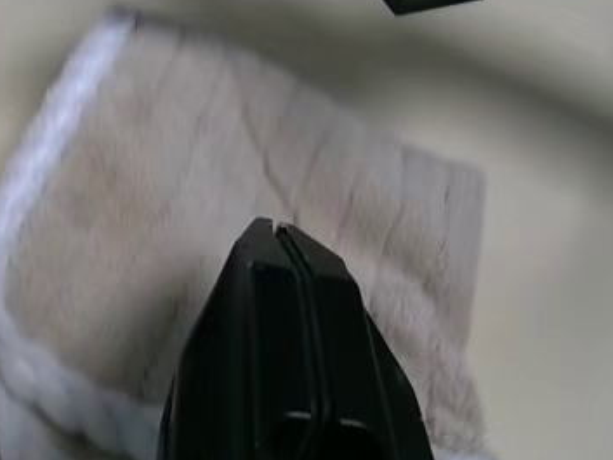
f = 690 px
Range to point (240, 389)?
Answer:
About 90 mm.
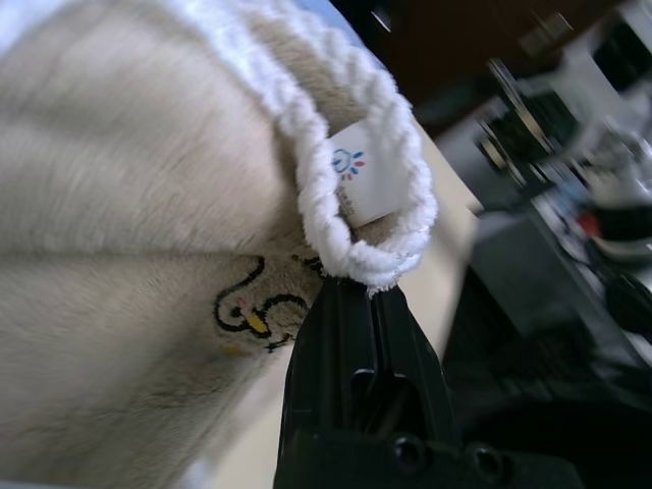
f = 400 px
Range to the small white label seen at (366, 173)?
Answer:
About 182 mm.
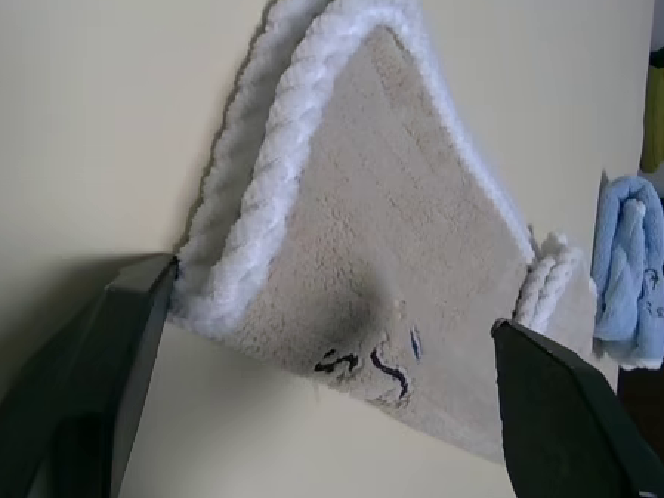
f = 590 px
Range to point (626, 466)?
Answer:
About 83 mm.
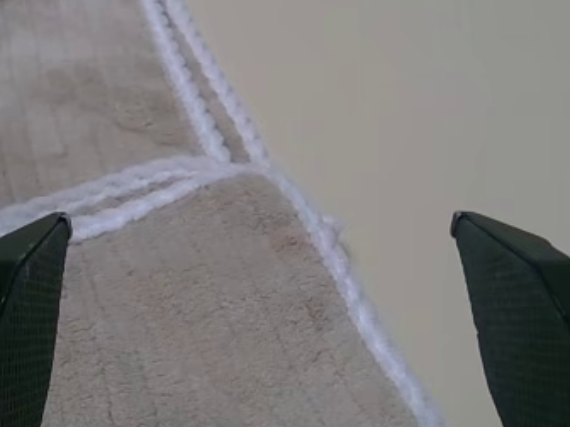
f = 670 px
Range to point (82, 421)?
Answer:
About 168 mm.
